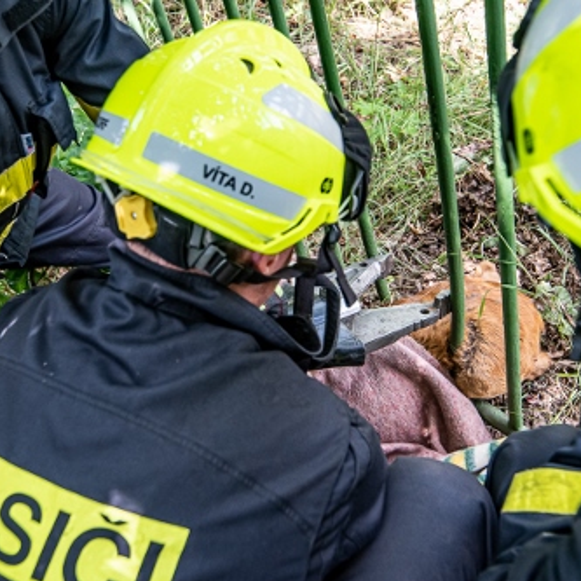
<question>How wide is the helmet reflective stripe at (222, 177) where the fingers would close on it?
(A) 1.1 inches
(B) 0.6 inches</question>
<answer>A</answer>
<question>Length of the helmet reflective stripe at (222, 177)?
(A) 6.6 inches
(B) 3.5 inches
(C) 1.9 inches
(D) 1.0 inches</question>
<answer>A</answer>
